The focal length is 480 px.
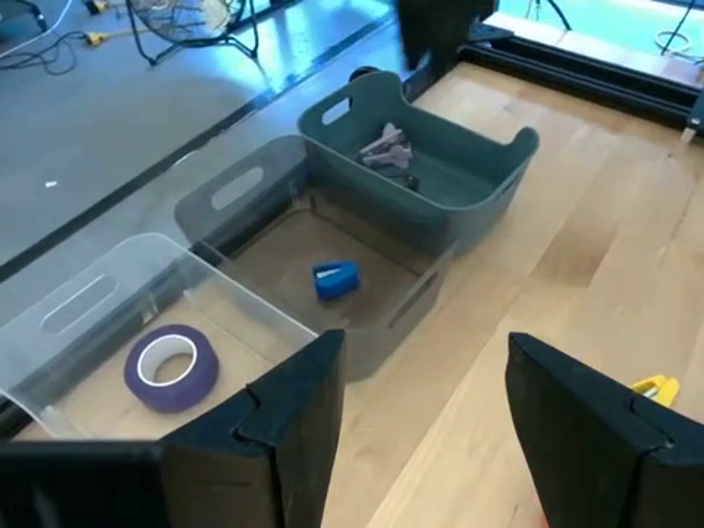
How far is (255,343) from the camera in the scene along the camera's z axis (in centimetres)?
38.7

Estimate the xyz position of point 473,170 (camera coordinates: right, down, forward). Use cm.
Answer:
(12.8, -9.8, 49.5)

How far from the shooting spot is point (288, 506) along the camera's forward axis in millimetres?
66

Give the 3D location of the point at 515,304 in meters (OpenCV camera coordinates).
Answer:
(0.141, 0.035, 0.401)

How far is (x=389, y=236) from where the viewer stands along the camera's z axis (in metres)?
0.450

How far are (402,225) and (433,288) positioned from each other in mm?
77

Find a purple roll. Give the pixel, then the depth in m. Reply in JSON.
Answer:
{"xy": [172, 364], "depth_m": 0.377}

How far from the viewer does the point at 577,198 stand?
48.1cm

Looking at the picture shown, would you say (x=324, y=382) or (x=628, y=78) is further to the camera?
(x=628, y=78)

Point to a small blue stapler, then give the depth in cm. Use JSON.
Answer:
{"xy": [335, 279], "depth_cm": 40.3}

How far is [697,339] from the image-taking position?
1.209ft

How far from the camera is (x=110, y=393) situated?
36.9 centimetres

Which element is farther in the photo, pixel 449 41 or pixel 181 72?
pixel 181 72

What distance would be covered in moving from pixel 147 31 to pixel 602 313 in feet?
9.430

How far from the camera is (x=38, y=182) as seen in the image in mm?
1908

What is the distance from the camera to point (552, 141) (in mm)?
543

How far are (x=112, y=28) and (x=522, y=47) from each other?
282.7 centimetres

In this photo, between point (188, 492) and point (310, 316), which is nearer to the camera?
point (188, 492)

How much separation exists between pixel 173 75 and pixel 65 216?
3.233 feet
